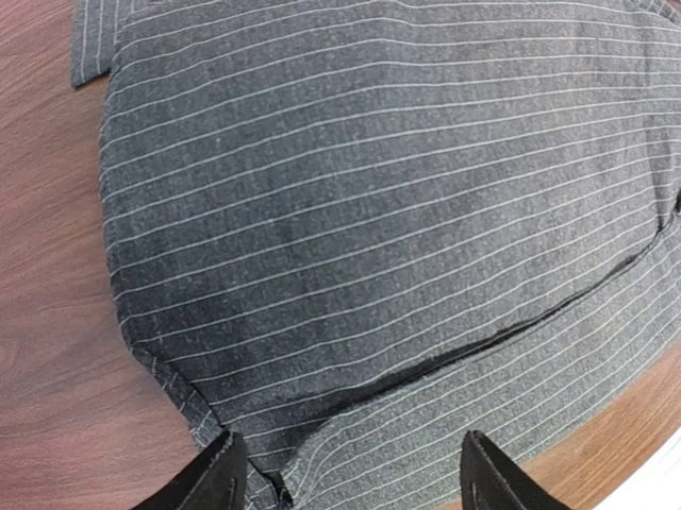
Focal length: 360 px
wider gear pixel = Not visible.
the spot at pixel (160, 196) depth from viewpoint = 5.7 inches.
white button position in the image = Not in frame.
